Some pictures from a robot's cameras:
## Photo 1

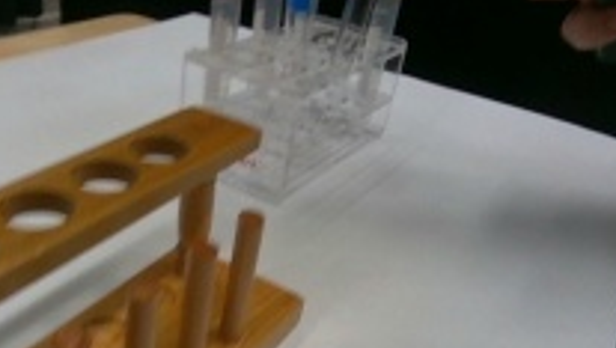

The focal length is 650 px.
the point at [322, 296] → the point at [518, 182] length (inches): 8.6
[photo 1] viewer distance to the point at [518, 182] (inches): 18.6
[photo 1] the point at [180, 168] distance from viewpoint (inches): 8.8
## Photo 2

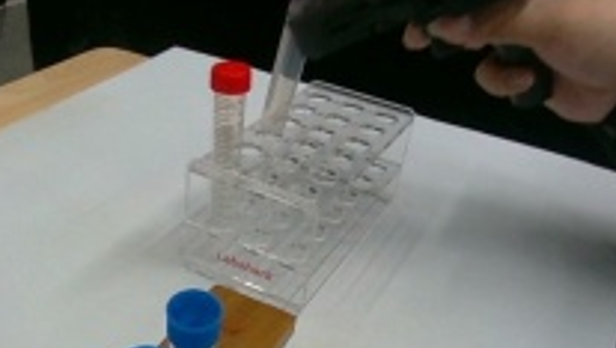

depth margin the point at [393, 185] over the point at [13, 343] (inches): 7.4
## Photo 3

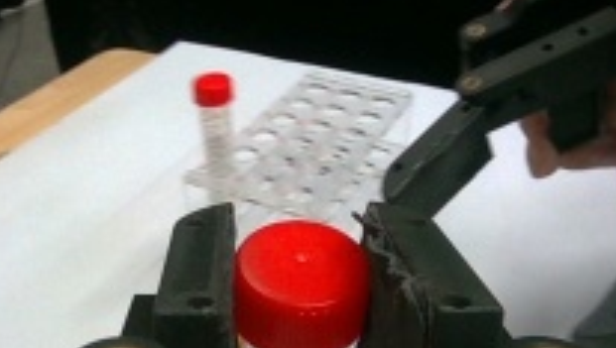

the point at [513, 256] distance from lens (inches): 16.4
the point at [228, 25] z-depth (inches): 50.0
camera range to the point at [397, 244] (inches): 3.6
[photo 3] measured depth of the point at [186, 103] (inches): 23.4
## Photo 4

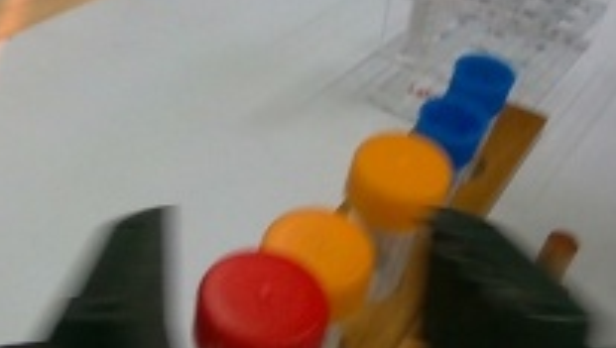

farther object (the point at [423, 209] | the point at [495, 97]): point at [495, 97]
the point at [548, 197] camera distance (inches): 13.4
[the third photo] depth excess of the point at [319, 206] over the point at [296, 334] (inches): 9.9
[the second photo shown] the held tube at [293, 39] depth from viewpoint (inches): 14.4
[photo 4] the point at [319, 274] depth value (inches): 4.5
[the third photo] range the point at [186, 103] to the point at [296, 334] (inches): 20.6
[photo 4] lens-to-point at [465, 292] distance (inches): 3.3
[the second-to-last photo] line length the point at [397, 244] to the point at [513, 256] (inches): 13.7
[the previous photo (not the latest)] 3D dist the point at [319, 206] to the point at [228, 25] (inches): 38.9
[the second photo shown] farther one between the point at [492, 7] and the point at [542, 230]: point at [542, 230]
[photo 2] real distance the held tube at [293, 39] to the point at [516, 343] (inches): 8.3
